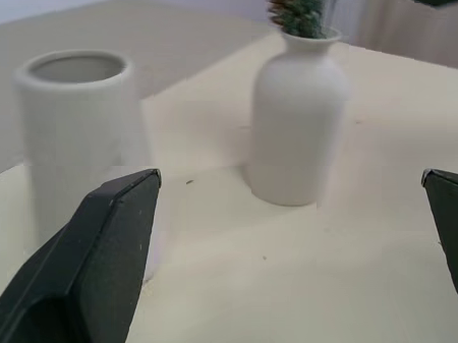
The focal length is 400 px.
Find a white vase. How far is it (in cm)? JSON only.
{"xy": [302, 91], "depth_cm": 28.8}
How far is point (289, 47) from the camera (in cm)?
28.9
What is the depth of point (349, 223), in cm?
33.3
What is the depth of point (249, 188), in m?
0.361
